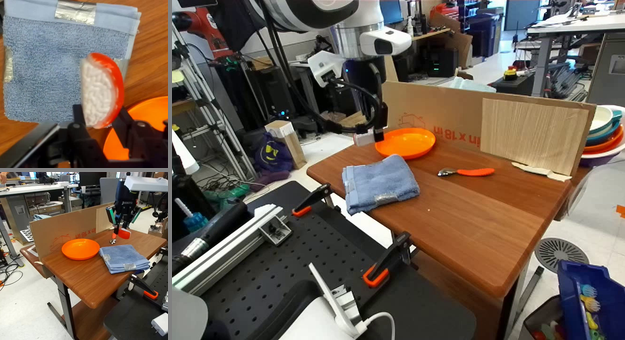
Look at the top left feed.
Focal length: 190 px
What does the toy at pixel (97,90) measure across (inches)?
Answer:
1.2
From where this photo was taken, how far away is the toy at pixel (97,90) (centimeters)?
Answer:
14.0
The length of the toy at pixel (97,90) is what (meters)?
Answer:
0.056
